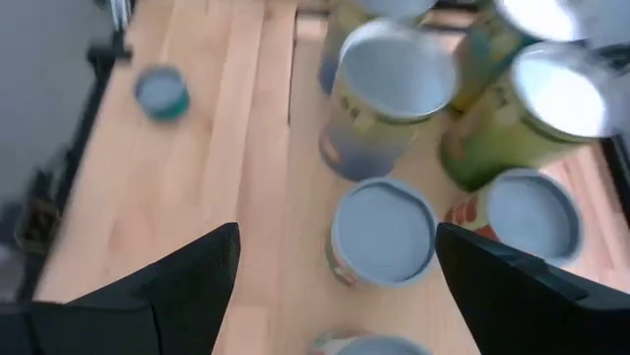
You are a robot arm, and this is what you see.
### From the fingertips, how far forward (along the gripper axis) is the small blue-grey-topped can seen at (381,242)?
6.6 cm from the fingertips.

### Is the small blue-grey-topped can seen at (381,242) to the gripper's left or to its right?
Right, that's it.

